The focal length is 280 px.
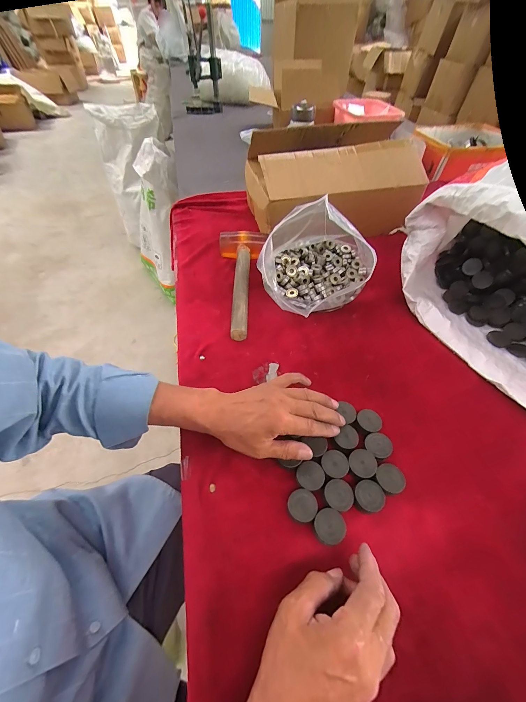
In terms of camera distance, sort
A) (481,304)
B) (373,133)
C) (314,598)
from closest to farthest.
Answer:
(314,598), (481,304), (373,133)

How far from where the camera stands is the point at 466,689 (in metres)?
0.23

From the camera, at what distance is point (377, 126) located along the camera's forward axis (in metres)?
0.63

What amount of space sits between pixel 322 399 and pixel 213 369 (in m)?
0.18

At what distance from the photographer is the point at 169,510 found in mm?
459

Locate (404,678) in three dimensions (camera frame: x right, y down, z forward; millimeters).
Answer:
(122, 281, 239)

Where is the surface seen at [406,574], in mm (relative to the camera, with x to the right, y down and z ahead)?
(148, 230, 285)

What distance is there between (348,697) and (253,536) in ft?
0.45

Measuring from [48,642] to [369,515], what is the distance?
34.5cm

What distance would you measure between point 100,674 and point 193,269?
62.8cm

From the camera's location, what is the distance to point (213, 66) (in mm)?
1405

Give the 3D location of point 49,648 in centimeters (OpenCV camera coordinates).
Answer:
(-20.6, 28.7, 26.8)

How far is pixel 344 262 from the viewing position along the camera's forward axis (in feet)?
1.82

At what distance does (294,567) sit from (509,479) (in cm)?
28.3

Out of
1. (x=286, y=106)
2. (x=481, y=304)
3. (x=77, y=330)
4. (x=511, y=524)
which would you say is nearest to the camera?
(x=511, y=524)

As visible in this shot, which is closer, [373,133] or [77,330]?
[373,133]

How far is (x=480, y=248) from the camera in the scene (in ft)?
1.79

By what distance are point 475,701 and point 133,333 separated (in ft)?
5.07

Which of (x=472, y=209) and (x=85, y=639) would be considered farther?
(x=472, y=209)

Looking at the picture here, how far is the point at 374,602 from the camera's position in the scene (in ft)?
0.73

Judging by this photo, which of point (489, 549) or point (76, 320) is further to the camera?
point (76, 320)

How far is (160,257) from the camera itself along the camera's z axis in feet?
4.68

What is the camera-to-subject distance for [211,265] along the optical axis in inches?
24.08
